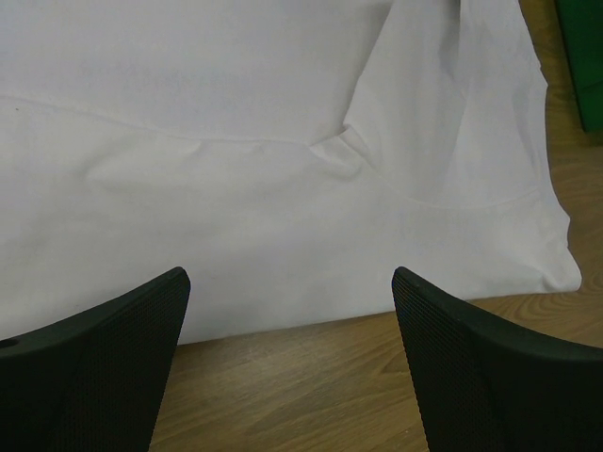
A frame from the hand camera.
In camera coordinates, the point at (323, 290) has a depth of 23.1 cm.
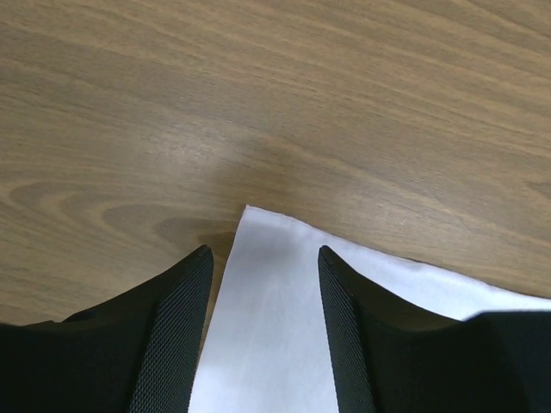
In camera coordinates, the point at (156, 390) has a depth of 7.9 cm.
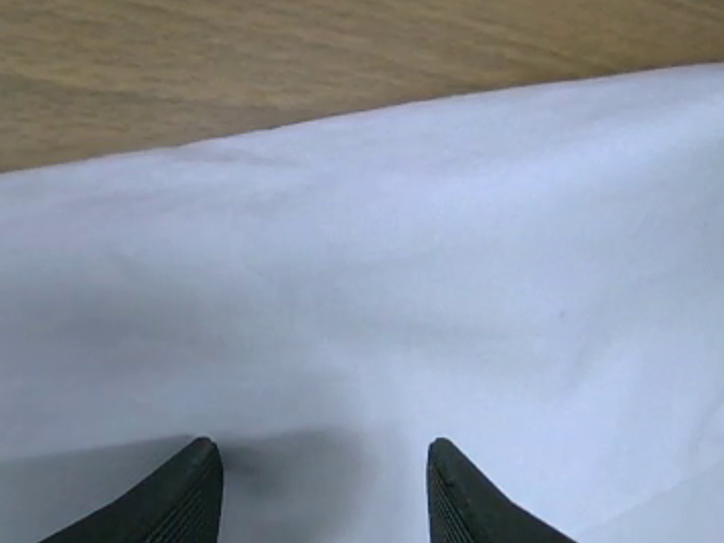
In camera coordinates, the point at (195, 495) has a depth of 12.4 cm.
